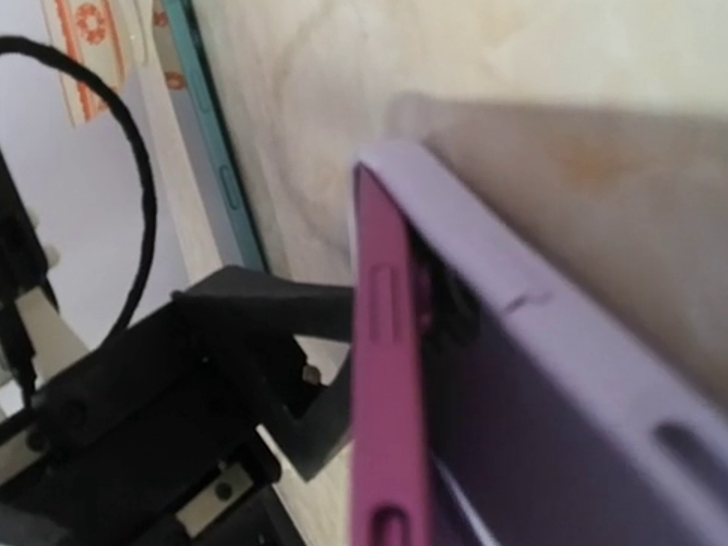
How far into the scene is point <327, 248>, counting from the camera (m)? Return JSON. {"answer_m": 0.217}
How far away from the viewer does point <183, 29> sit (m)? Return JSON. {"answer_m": 0.301}
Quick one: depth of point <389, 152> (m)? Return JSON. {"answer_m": 0.130}
